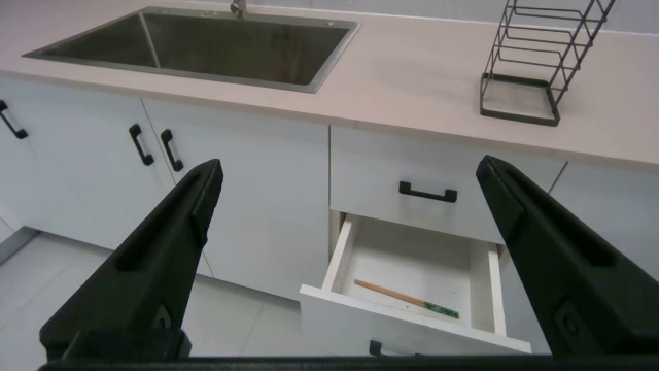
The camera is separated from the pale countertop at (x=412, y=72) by 68 cm.
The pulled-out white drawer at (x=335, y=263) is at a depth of 67 cm.
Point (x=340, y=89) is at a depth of 62 cm.
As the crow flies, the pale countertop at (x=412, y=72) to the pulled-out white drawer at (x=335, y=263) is 41 cm.
